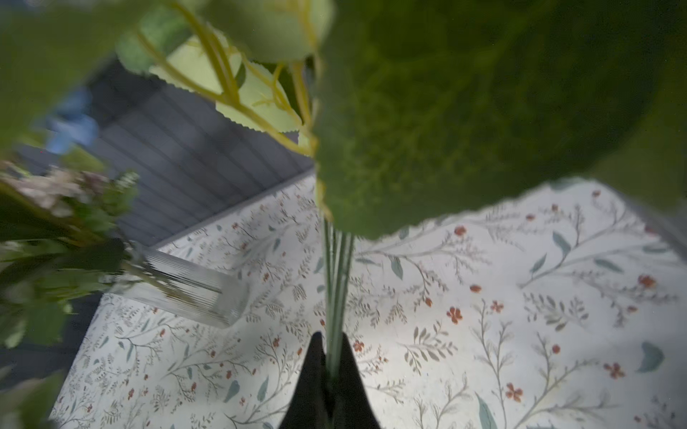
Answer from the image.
At what distance from the camera does point (x=613, y=351) appear?
1. 55 centimeters 2. 14 centimeters 3. 35 centimeters 4. 22 centimeters
Answer: 4. 22 centimeters
Tell me how much more distant point (x=160, y=312) is than point (x=305, y=398).
1. 89 centimeters 2. 48 centimeters 3. 165 centimeters
Answer: 2. 48 centimeters
How far would I have to move to get from point (x=160, y=312) to point (x=305, y=398) in a straight line?
1. 64 centimeters 2. 39 centimeters
Answer: 1. 64 centimeters
What distance is point (x=179, y=147) from the camera at?
1. 214 centimeters 2. 51 centimeters 3. 439 centimeters 4. 104 centimeters
Answer: 2. 51 centimeters
Based on this photo, what's the distance between point (x=179, y=147) and point (x=613, y=351)?
1. 69 centimeters 2. 35 centimeters 3. 133 centimeters
Answer: 1. 69 centimeters
